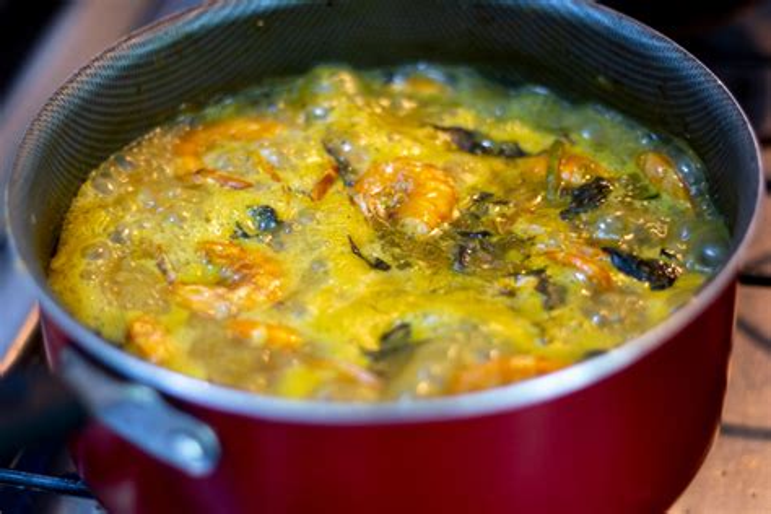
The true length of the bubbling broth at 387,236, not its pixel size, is 0.20 m.
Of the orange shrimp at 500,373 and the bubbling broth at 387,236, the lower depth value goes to the orange shrimp.
